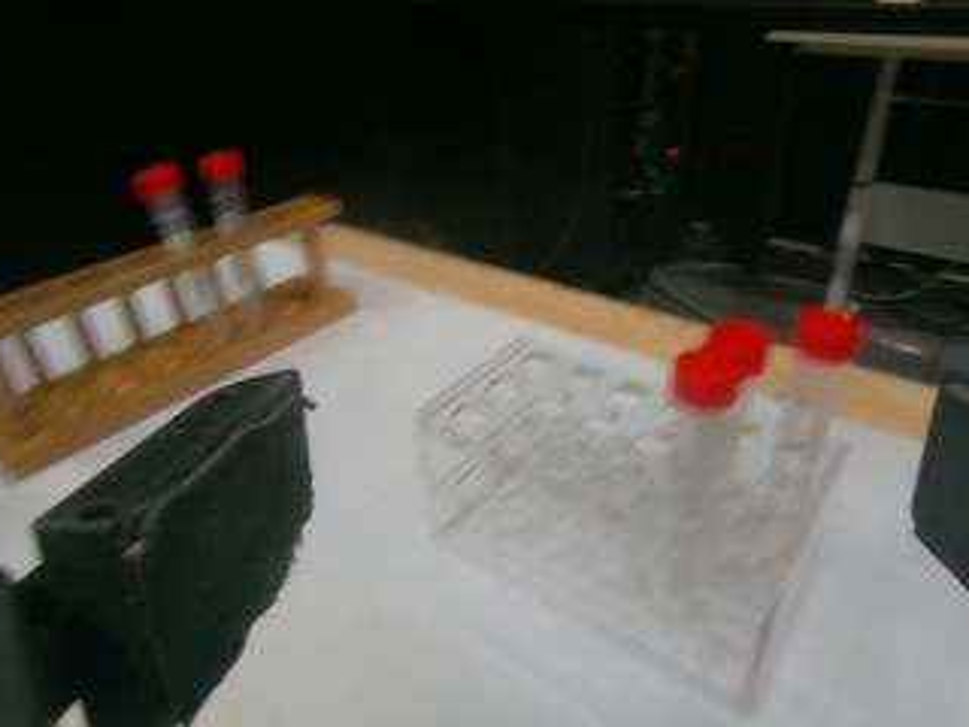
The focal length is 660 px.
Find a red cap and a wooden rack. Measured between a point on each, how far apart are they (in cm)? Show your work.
Red cap: pixel (828, 328), depth ≈ 21.4 cm
Wooden rack: pixel (43, 416), depth ≈ 37.3 cm
Difference across the image ≈ 38.0 cm
Depth difference = 37.3 − 21.4 = 15.9 cm
Distance = √(difference across the image² + depth difference²) = √(38.0² + 15.9²) = 41.2 cm
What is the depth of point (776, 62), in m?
1.483
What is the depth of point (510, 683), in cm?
24.7
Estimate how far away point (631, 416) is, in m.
0.272
